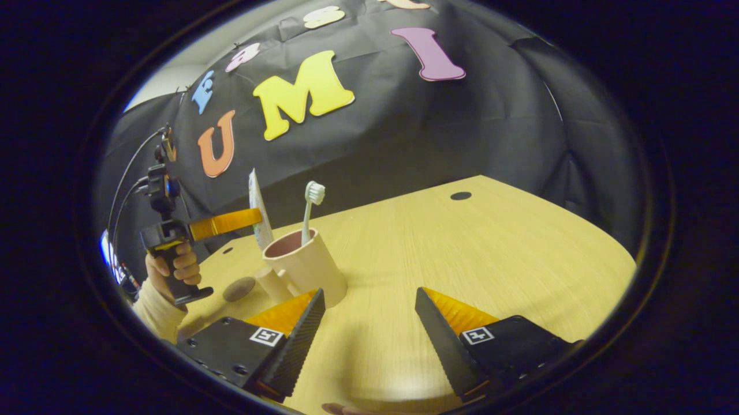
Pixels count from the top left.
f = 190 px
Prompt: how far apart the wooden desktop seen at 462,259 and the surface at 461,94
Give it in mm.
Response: 530

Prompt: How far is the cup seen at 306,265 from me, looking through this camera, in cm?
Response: 18.2

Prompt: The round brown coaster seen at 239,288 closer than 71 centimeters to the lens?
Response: yes

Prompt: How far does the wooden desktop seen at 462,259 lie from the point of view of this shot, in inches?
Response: 8.7

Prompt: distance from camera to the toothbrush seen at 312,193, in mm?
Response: 177

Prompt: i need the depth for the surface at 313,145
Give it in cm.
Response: 53.0

